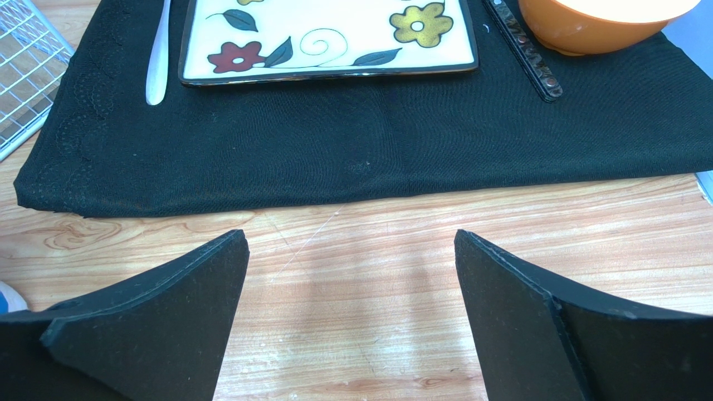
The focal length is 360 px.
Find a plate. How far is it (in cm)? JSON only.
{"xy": [256, 40], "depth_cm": 27.3}
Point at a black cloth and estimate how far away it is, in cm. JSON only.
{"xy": [308, 142], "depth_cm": 23.6}
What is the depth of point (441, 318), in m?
0.200
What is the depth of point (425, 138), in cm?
23.7
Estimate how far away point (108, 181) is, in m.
0.220
